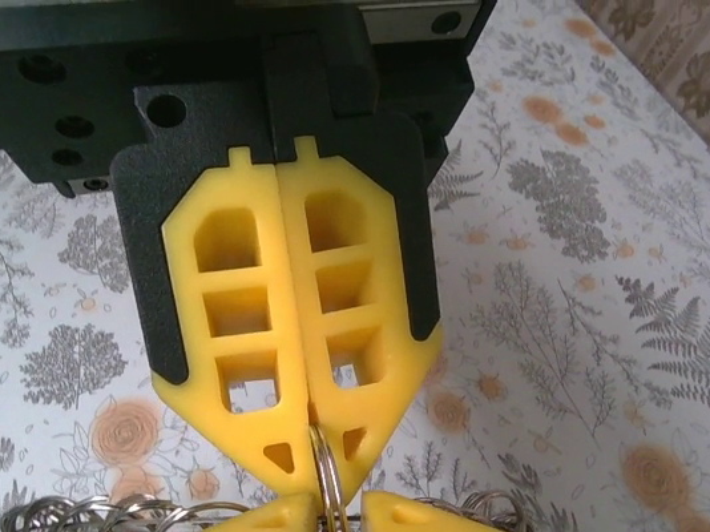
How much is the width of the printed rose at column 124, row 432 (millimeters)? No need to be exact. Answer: roughly 39 mm
